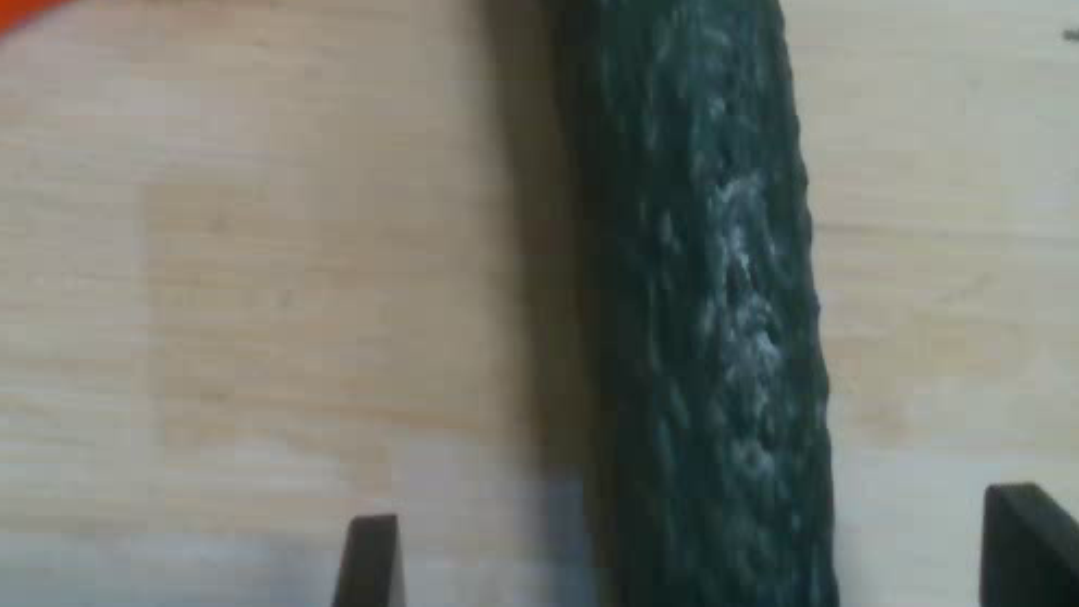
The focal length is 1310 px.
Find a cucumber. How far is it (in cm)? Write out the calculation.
Position in the image: (673, 72)
Endpoints: (586, 283), (811, 258)
Size in the image = √((811 − 586)² + (283 − 258)²) = 226 px
Real size ≈ 3.5 cm
Depth = focal length × real size ÷ size in the image = 1310 × 3.5 ÷ 226 = 20.3 cm
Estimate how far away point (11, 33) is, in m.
0.239
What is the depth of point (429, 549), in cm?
23.1
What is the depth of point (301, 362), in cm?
23.4
